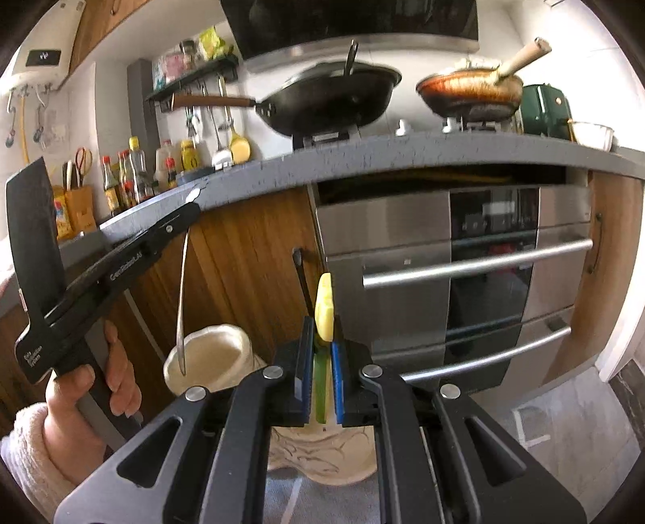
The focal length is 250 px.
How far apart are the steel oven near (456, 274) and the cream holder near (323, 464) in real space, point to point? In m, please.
Roughly 0.295 metres.
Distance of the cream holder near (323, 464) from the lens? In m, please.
It's about 0.142 metres away.
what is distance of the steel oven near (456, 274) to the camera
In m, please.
Depth: 0.319 metres.
